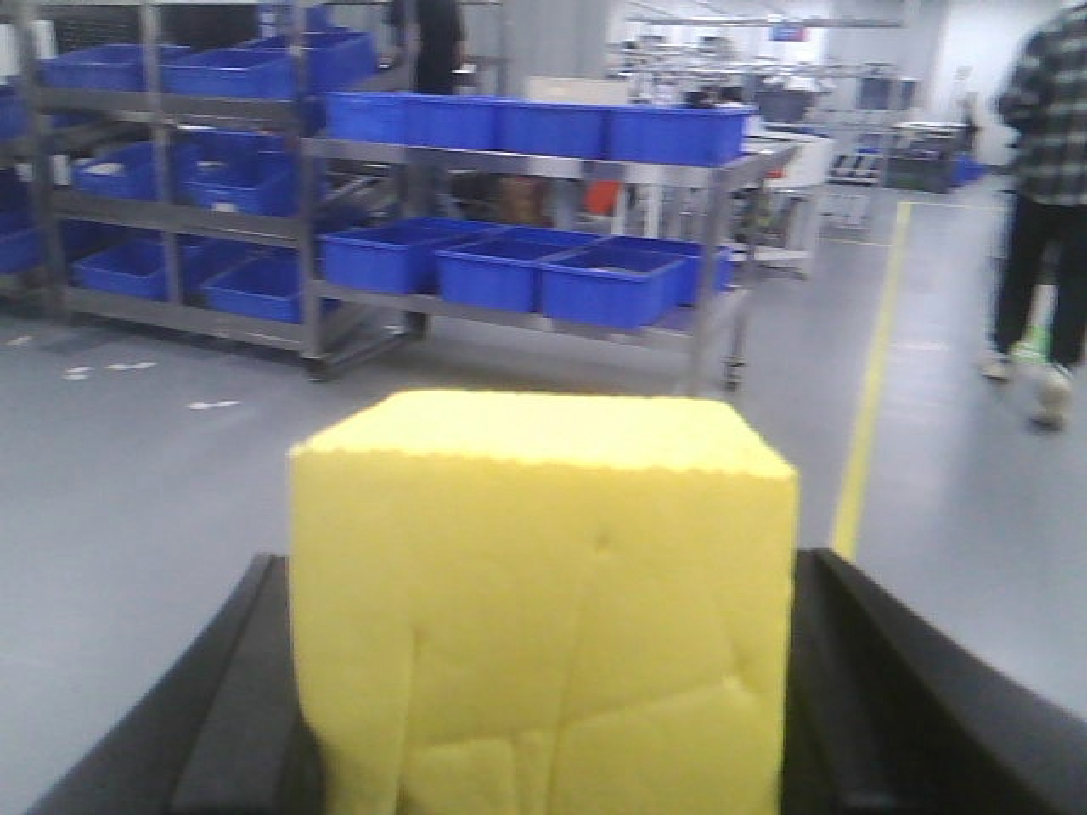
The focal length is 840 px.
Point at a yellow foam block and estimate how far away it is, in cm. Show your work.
Location: (540, 584)
Edge pixels: (292, 603), (788, 603)
Size in pixels = 788 - 292 = 496 px
Real size ~ 5.0 cm
Distance = focal length * real size / size in pixels = 840 * 5.0 / 496 = 8.5 cm
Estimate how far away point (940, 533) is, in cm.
211.7
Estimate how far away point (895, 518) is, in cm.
218.8
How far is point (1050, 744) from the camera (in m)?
0.071
